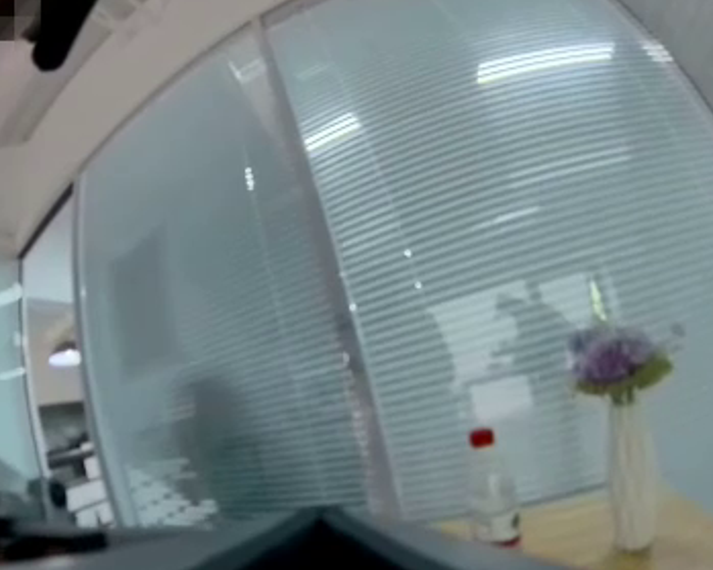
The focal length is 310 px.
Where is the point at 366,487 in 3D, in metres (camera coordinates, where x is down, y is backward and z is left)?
(0.428, -0.569, -0.033)

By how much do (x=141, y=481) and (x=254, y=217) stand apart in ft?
3.04

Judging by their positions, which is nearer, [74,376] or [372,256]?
[372,256]

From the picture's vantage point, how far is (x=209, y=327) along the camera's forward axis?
30.11 inches

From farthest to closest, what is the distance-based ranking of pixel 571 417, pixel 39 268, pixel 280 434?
1. pixel 39 268
2. pixel 280 434
3. pixel 571 417

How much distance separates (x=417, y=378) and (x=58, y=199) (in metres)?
1.91

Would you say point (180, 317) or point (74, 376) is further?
point (74, 376)

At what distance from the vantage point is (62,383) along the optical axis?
1.36 meters

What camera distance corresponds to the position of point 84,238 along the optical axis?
1053 millimetres

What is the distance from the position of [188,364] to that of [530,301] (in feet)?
2.78

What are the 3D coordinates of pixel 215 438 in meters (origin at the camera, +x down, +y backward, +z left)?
(0.396, -0.691, 0.373)

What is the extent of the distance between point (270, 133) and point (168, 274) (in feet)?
1.67

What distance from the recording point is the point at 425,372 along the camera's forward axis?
1.983 feet

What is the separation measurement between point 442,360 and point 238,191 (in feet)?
2.26

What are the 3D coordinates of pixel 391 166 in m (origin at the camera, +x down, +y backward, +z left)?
(-0.275, -0.728, -0.082)

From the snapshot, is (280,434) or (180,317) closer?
(280,434)

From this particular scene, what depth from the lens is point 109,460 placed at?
78.2 centimetres

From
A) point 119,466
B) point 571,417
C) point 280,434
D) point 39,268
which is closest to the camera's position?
point 571,417

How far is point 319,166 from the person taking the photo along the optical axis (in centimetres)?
78.0

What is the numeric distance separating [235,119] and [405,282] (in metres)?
0.74

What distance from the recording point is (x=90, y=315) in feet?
3.10

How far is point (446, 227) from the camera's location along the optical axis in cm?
66.2

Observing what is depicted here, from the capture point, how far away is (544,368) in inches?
21.50
